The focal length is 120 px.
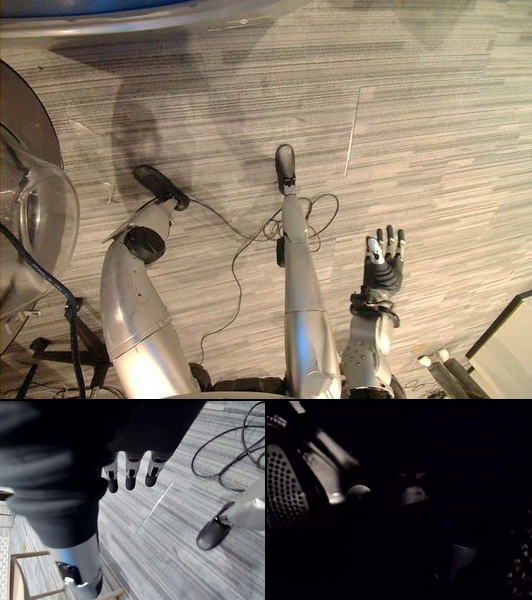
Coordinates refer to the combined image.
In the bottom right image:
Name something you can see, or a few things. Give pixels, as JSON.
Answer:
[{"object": "perforated metal drum wall", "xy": [284, 488]}]

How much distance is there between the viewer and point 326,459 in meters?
0.135
